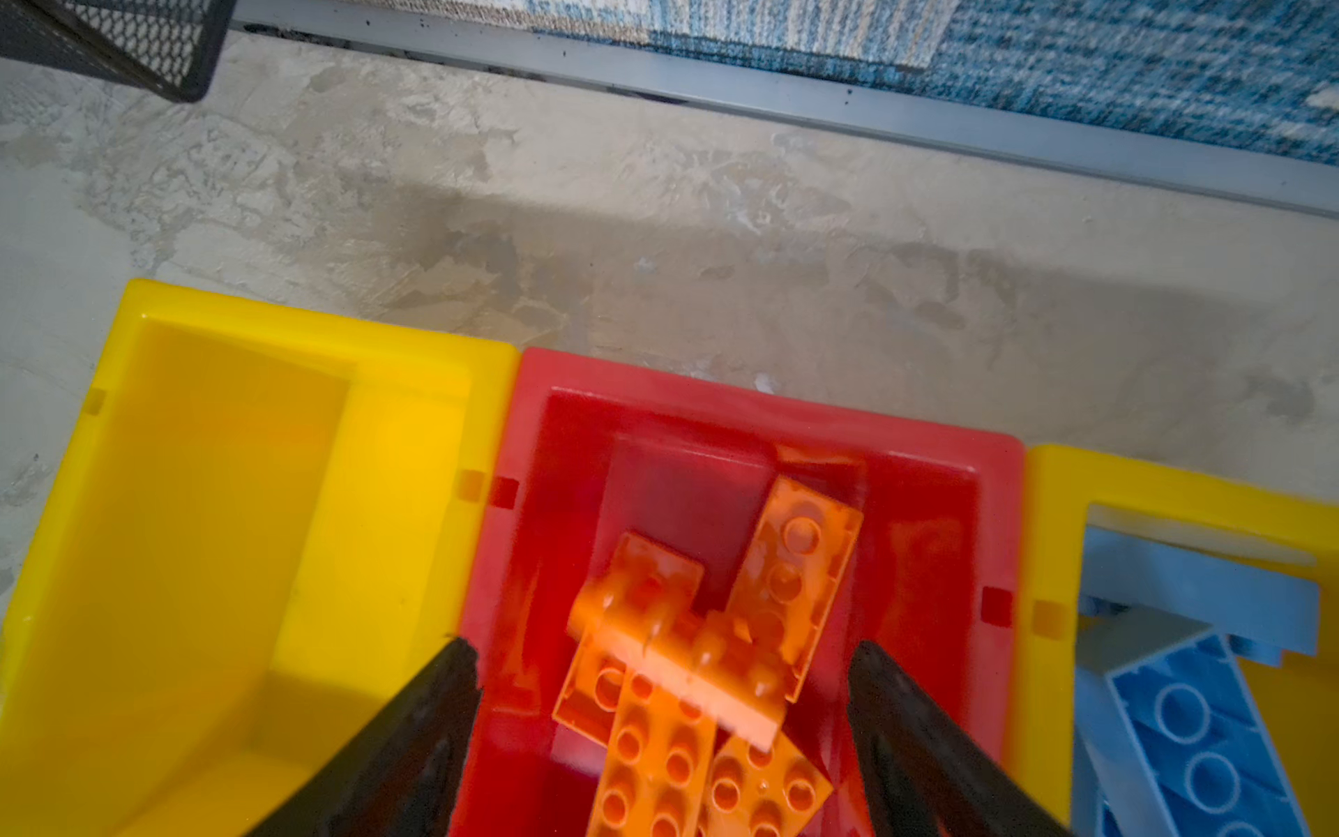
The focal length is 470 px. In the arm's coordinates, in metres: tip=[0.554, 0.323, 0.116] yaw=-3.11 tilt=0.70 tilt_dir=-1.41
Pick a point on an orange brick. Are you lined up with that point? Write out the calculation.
Orange brick: at (802, 547)
Going straight down, the gripper lands at: (670, 641)
Error right in the image ≈ 0.043 m
Error up in the image ≈ 0.022 m
Image right, in the arm's axes = (cos(yaw), sin(yaw)) = (cos(-3.11), sin(-3.11)) = (-1.000, -0.032)
Image up, in the arm's axes = (-sin(yaw), cos(yaw)) = (0.032, -1.000)
Move = error right × image right + error up × image up = 0.043 × (-1.000, -0.032) + 0.022 × (0.032, -1.000) = (-0.042, -0.023) m
New position = tip + move = (0.554, 0.323) + (-0.042, -0.023) = (0.512, 0.300) m
Distance to move = √((-0.042)² + (-0.023)²) = 0.048 m
Lined up (within 0.02 m)? 0.048 ≥ 0.02, so no
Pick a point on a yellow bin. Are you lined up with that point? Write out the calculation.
Yellow bin: at (239, 594)
Going straight down, the gripper lands at: (670, 641)
Error right in the image ≈ -0.162 m
Error up in the image ≈ 0.007 m
Image right, in the arm's axes = (cos(yaw), sin(yaw)) = (cos(-3.11), sin(-3.11)) = (-1.000, -0.032)
Image up, in the arm's axes = (-sin(yaw), cos(yaw)) = (0.032, -1.000)
Move = error right × image right + error up × image up = -0.162 × (-1.000, -0.032) + 0.007 × (0.032, -1.000) = (0.162, -0.002) m
New position = tip + move = (0.554, 0.323) + (0.162, -0.002) = (0.716, 0.321) m
Distance to move = √(0.162² + (-0.002)²) = 0.162 m
Lined up (within 0.02 m)? 0.162 ≥ 0.02, so no
